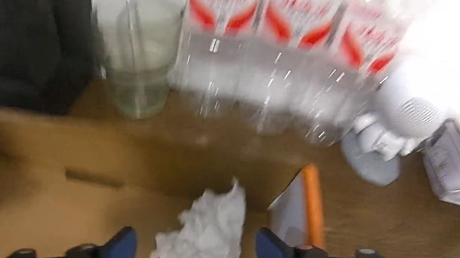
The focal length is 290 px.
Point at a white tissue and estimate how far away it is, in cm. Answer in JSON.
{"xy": [196, 257], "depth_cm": 17.7}
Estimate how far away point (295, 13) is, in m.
0.185
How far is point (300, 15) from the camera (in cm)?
18.5
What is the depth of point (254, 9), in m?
0.191
